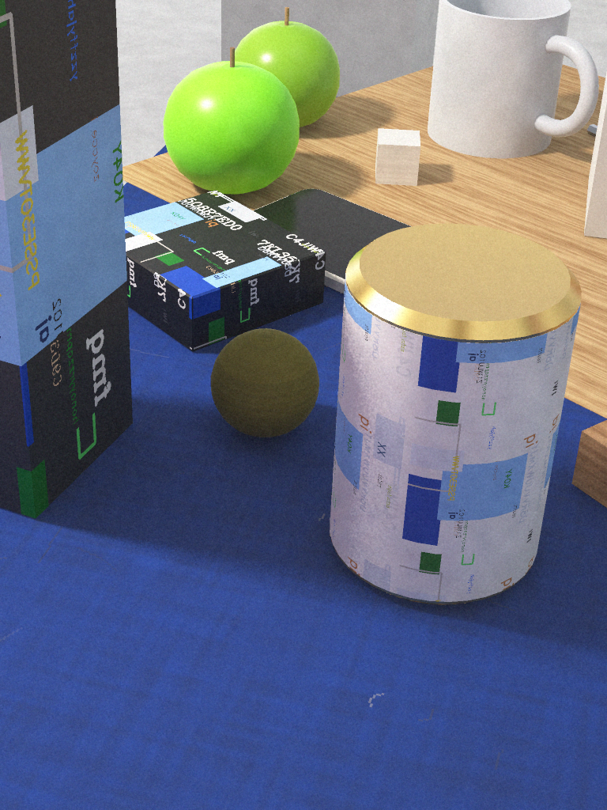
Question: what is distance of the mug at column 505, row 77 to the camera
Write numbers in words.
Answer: seventy-four centimetres

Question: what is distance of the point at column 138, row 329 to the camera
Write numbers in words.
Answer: fifty-nine centimetres

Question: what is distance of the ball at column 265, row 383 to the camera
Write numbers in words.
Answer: forty-nine centimetres

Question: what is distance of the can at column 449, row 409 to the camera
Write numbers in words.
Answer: thirty-nine centimetres

